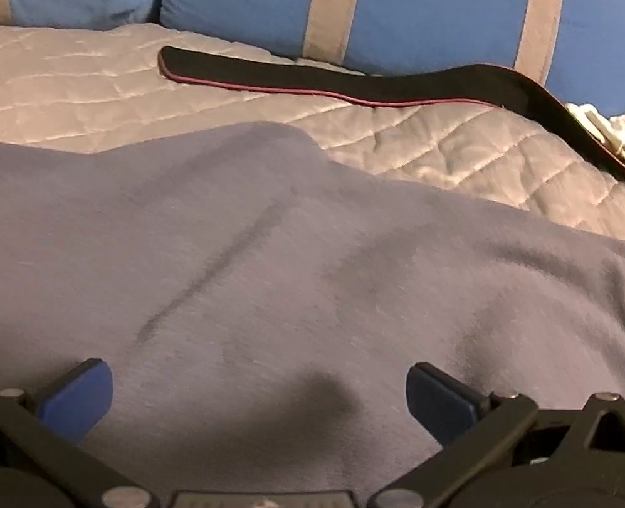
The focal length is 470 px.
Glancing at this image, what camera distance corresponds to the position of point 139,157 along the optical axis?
0.246 metres

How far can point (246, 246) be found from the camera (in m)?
0.218

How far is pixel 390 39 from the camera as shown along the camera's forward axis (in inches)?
16.88

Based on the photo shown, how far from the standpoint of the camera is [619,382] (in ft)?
0.611

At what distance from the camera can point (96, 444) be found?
0.445ft

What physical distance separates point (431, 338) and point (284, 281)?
7.0 cm

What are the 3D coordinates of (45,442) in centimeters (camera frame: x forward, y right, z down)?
(6.4, -4.4, 3.2)

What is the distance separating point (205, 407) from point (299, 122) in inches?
10.39

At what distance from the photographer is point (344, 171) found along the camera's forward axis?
0.913 ft

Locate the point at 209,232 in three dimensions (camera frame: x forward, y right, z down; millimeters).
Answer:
(221, -50, -11)

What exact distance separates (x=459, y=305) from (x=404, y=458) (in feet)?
0.278

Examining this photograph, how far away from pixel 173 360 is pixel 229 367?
0.021m

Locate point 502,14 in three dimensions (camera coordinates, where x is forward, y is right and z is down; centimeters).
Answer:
(40.6, 20.2, -24.3)

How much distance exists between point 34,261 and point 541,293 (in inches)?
9.82

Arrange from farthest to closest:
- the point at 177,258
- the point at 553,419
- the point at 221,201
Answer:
the point at 221,201
the point at 177,258
the point at 553,419

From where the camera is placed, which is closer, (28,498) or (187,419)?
(28,498)

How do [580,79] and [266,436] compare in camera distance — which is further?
[580,79]

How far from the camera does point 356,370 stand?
0.178m

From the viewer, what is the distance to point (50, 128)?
283mm

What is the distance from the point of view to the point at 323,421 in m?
0.159

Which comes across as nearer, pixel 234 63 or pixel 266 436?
pixel 266 436

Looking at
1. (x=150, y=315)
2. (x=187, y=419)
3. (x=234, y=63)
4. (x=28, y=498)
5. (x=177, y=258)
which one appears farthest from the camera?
(x=234, y=63)

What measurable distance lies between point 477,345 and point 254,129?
0.181 meters
